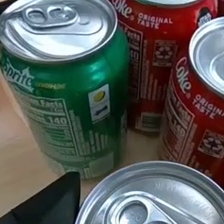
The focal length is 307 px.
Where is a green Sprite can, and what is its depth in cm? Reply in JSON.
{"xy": [63, 86], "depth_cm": 13.9}
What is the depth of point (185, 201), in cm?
9.9
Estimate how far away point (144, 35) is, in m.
0.164
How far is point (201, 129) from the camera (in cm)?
13.9
